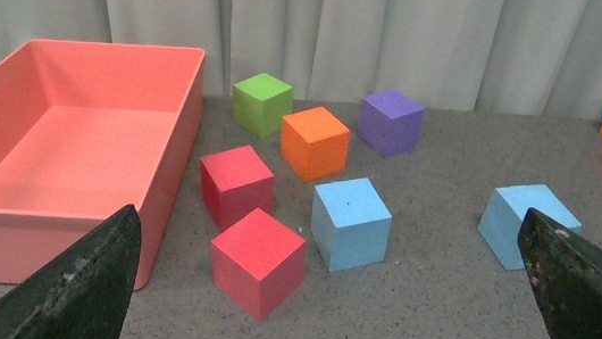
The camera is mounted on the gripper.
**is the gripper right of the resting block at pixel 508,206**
No.

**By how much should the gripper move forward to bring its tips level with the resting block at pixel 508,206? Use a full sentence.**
The resting block at pixel 508,206 lies ahead of the gripper tips, along the gripper axis, by 27.6 cm.

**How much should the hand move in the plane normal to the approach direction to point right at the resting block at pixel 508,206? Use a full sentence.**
The sideways and vertical offset from the gripper's axis to the resting block at pixel 508,206 is 21.3 cm right and 21.5 cm down.

